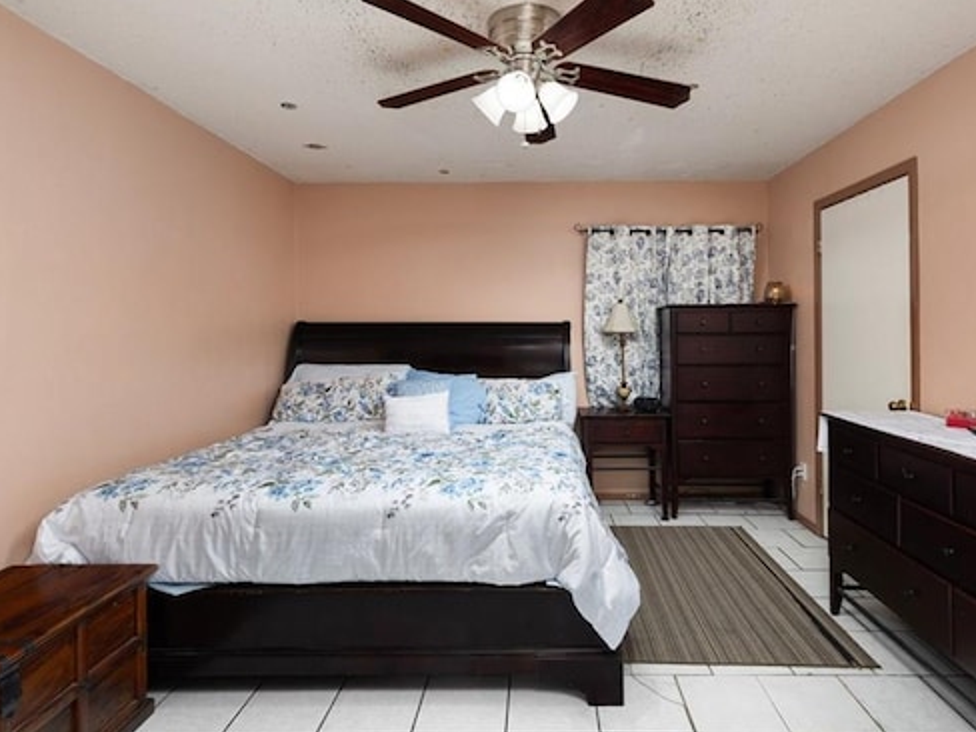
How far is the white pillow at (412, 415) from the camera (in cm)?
324.0
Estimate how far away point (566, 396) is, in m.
3.883
